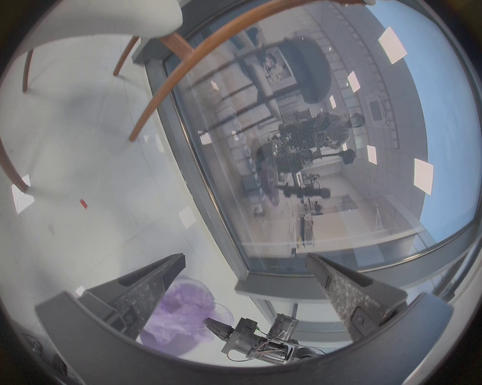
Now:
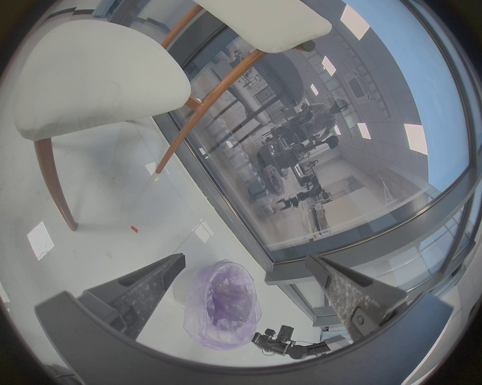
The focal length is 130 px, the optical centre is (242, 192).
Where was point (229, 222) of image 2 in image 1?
[206, 218]
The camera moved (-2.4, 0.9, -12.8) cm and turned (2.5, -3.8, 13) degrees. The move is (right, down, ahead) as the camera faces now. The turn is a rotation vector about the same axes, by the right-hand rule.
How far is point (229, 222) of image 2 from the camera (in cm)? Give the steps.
Match in image 1: (206, 218)
Lens distortion: small
With the camera's turn undone = (206, 218) rotated by (-2.5, 3.8, -13) degrees = (222, 230)
Disparity in y = 230 - 222 = 8 px, too small to triangulate
Estimated depth: about 76.8 cm
